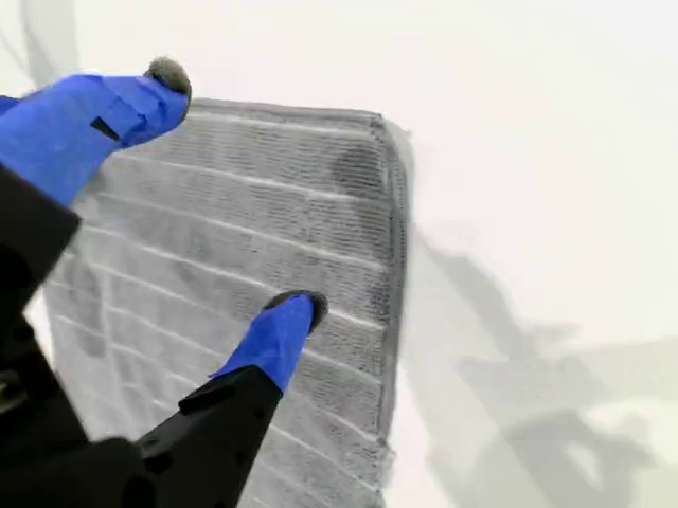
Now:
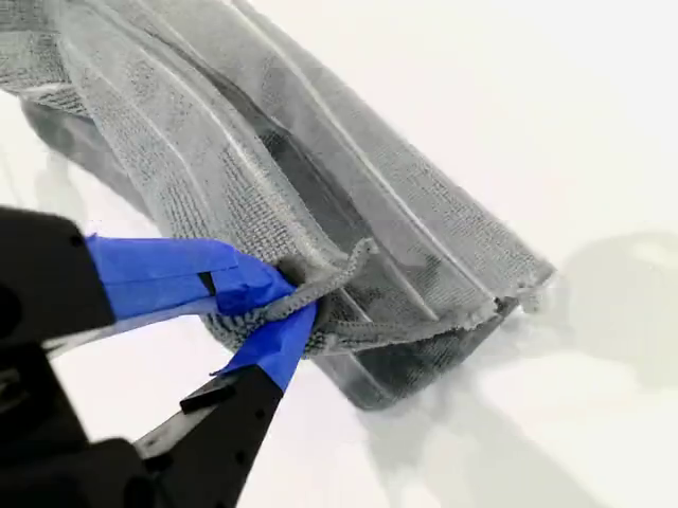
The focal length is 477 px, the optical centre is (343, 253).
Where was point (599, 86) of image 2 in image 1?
out of view
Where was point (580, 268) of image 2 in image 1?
out of view
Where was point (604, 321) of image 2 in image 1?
out of view
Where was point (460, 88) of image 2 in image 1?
out of view
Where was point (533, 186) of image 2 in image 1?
out of view
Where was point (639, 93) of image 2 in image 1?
out of view
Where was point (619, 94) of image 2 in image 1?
out of view
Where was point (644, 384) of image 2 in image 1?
out of view
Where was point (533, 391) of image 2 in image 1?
out of view
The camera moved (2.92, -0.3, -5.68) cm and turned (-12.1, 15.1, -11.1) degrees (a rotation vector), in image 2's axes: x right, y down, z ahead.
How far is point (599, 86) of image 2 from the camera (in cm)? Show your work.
Match in image 1: out of view, so can't triangulate
Depth ~ 16.3 cm
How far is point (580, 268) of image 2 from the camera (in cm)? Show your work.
Match in image 1: out of view, so can't triangulate
Depth ~ 18.3 cm
